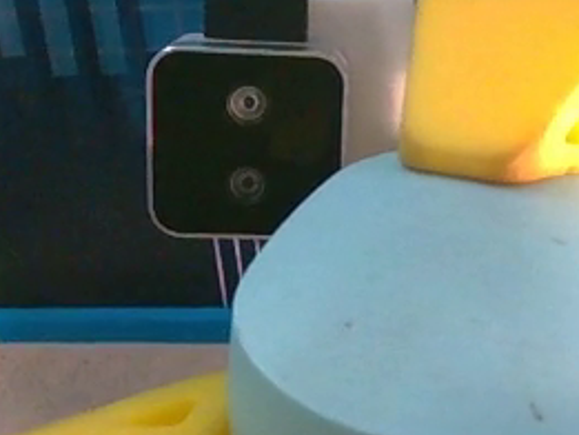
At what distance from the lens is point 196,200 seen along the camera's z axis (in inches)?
7.45

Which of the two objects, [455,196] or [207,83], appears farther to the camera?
[207,83]

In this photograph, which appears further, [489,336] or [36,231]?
[36,231]

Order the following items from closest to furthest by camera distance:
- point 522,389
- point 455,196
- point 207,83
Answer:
point 522,389 → point 455,196 → point 207,83

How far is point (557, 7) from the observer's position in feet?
0.324

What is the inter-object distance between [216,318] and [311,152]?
0.643 m

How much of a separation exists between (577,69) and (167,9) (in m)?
0.644

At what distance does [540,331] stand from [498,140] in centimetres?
2.7

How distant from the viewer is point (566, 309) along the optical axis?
2.94 inches

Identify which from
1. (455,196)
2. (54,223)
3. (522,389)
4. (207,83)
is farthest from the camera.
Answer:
(54,223)

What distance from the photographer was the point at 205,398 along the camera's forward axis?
0.282 ft

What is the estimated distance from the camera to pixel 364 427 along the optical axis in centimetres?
6.7

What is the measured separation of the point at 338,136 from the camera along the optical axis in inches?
7.09

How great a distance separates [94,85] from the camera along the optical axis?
75.3cm

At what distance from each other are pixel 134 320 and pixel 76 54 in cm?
24.7

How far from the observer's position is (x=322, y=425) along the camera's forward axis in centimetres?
6.9

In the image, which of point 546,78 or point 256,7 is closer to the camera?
point 546,78

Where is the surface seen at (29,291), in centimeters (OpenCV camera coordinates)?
(-23.5, 6.5, 87.1)

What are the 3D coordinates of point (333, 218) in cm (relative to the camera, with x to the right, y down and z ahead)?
(0.5, 0.0, 8.8)

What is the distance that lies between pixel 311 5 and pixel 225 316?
64.4 cm

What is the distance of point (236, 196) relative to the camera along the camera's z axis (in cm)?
18.7

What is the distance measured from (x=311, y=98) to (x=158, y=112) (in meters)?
0.031

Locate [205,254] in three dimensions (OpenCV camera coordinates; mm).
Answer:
(-72, 30, 802)
